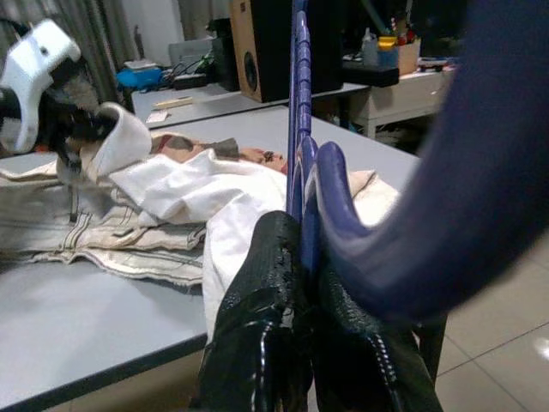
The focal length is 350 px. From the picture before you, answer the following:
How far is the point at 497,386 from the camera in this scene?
2.907 feet

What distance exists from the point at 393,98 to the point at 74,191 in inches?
35.41

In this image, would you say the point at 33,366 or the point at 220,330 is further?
the point at 33,366

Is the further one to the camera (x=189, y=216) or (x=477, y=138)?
(x=189, y=216)

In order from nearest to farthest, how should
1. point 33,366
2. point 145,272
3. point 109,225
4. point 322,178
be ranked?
1. point 322,178
2. point 33,366
3. point 145,272
4. point 109,225

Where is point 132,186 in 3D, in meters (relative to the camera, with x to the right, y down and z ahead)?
(-0.154, -0.017, 0.384)

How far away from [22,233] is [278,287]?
43.4 centimetres

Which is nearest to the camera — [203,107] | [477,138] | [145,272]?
[477,138]

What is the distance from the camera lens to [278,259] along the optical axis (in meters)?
0.069

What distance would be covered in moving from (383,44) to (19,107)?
98.5cm

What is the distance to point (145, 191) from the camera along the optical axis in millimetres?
378

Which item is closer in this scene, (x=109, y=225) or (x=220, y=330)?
(x=220, y=330)

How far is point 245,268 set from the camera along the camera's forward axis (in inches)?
2.77

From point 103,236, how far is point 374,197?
0.305 metres

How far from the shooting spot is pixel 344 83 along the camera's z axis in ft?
3.392

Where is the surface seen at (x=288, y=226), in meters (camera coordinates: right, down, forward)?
(0.004, 0.006, 0.081)

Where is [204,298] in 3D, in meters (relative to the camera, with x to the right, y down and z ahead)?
(-0.056, 0.079, 0.285)

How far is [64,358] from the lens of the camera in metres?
0.269

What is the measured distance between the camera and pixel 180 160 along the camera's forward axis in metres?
0.402

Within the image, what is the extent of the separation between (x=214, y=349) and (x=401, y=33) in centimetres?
124.5

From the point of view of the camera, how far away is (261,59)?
2.964ft

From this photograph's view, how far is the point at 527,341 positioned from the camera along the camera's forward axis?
98.1cm

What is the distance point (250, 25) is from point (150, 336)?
2.651ft
